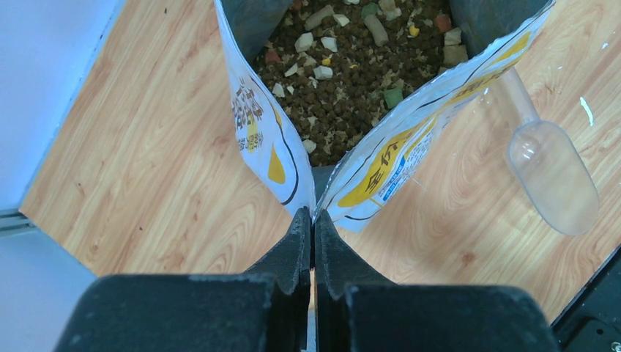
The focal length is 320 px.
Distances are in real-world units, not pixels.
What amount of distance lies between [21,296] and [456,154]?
615mm

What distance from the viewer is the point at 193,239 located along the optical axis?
45.1 centimetres

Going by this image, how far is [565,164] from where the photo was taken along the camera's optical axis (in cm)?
35.2

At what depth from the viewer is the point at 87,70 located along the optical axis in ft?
1.56

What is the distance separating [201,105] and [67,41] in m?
0.22

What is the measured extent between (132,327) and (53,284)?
611 mm

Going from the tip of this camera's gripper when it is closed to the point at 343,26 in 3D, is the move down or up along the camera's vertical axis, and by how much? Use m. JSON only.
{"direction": "up", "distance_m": 0.149}

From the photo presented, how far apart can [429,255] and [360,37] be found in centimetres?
26.5

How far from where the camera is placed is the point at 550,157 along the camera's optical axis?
355 mm

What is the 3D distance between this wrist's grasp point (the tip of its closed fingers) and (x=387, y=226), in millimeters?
266

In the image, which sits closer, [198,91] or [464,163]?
[464,163]

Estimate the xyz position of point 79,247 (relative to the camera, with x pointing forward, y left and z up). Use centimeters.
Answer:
(49.2, 37.2, -10.7)

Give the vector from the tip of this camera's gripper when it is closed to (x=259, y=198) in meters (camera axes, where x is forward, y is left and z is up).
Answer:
(0.279, 0.075, -0.008)

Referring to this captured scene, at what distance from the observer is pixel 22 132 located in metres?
0.47

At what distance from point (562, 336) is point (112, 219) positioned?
616mm

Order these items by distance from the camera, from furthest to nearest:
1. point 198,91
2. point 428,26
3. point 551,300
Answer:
point 198,91, point 551,300, point 428,26

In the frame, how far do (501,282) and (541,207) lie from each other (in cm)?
9.9

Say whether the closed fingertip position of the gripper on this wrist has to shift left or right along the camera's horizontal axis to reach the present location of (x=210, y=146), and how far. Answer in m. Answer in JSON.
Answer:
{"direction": "left", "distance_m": 0.146}

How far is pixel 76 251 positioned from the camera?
493 mm

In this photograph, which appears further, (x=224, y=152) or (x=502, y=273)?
(x=224, y=152)

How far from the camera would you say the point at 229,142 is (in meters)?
0.43

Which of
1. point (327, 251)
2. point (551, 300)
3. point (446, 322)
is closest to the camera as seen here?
point (446, 322)

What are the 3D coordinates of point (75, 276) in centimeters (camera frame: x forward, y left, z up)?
(50.2, 38.7, -15.6)

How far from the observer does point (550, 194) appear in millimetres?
357

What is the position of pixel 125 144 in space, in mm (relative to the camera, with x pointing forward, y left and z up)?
(468, 284, 52)

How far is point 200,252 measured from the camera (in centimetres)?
45.0

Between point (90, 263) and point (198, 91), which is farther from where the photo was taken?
point (90, 263)
